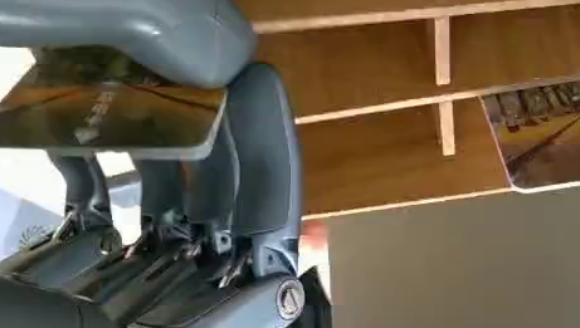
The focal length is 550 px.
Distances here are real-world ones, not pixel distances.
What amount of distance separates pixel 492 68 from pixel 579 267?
0.17m

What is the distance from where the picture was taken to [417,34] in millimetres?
173

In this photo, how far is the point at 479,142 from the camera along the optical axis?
0.18 m

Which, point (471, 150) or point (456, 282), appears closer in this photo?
point (471, 150)

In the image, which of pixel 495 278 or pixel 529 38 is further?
pixel 495 278

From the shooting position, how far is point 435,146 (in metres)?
0.18

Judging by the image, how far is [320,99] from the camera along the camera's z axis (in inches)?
6.74

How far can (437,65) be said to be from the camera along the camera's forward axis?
6.29 inches

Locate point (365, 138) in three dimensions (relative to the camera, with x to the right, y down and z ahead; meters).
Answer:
(0.026, -0.009, 0.191)

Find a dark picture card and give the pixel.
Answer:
[102, 114]

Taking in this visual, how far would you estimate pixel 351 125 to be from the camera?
0.19 meters

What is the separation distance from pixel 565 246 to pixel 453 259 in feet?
0.18

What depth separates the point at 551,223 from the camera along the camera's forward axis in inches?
11.93

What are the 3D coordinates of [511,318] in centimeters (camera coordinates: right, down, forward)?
(11.1, 7.8, 27.7)

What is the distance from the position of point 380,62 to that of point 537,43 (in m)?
0.04

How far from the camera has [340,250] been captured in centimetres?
31.6
